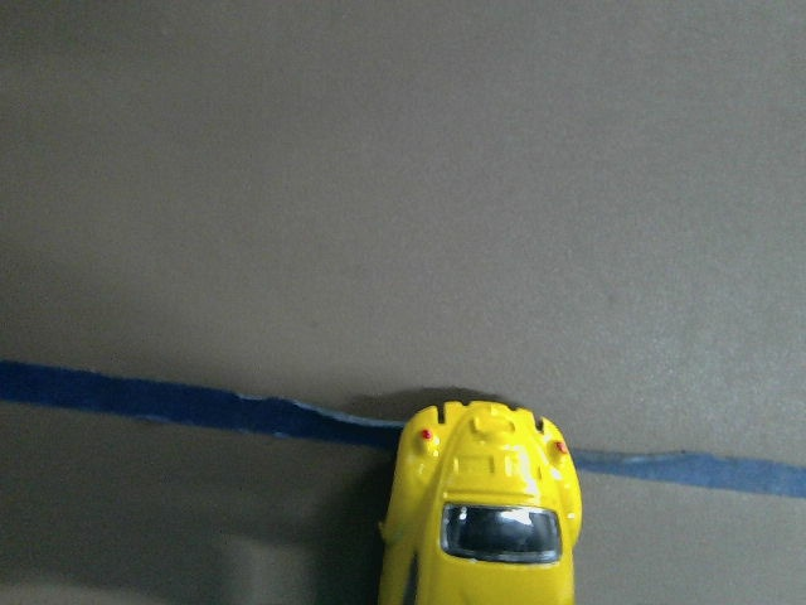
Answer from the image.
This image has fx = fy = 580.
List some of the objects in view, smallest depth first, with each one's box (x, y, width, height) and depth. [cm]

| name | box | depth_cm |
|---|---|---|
| yellow toy car | [379, 401, 203, 204] | 12.6 |
| blue tape strip | [0, 360, 806, 138] | 14.4 |

